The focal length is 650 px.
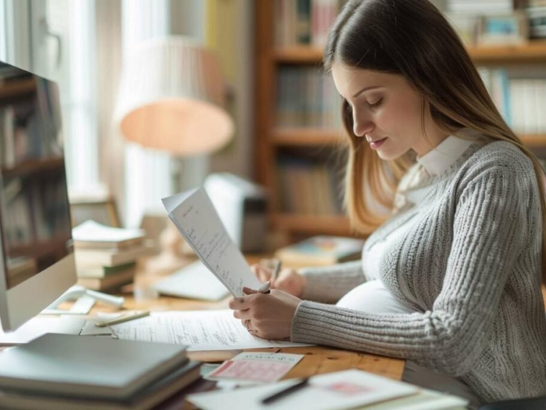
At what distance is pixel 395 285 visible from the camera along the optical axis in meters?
1.04

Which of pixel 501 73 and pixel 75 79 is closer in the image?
pixel 75 79

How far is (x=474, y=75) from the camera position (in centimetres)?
109

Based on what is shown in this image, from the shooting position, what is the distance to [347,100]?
4.17ft

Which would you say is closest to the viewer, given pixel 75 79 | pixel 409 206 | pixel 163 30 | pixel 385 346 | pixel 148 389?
pixel 148 389

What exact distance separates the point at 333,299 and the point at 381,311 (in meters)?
0.29

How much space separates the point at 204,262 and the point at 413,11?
528 millimetres

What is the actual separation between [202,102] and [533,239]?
1013mm

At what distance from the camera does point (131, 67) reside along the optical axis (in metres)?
1.76

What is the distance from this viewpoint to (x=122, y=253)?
1456 millimetres

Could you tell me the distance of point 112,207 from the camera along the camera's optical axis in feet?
5.54

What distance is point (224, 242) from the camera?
1138mm

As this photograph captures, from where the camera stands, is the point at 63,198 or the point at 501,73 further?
the point at 501,73

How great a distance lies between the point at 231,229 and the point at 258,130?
78cm

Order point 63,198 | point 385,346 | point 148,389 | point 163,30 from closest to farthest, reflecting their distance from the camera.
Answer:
point 148,389
point 385,346
point 63,198
point 163,30

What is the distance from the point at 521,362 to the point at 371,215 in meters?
0.55

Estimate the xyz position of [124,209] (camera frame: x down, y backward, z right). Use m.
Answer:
(0.01, -2.23, -0.51)

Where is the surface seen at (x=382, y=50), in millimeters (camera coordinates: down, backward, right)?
(-249, -1042, 176)

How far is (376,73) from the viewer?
106cm

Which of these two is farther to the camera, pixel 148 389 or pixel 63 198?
pixel 63 198

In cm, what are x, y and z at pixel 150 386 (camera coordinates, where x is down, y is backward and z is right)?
(20, -71, -14)

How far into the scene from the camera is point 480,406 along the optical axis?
0.95 meters

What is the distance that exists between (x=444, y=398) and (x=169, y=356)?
1.03 feet
